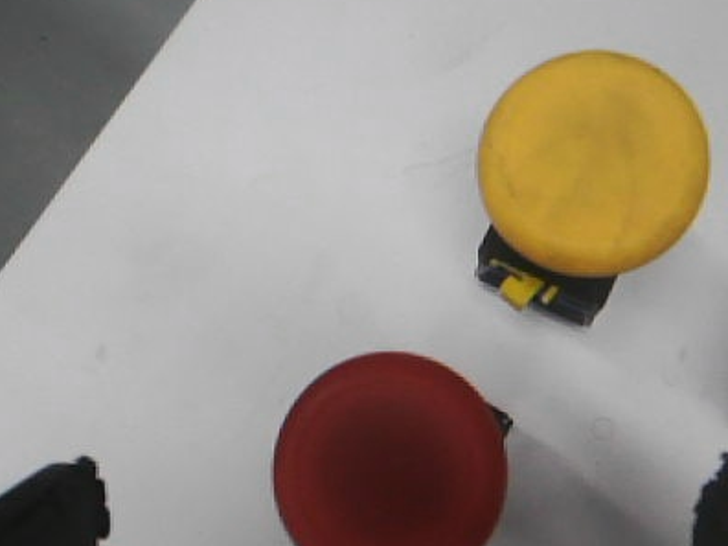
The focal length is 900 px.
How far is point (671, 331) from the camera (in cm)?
21.9
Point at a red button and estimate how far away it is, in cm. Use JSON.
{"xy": [390, 456], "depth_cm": 14.5}
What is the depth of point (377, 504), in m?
0.144
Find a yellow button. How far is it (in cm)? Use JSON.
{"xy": [594, 160], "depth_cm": 14.9}
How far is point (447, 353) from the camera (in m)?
0.223
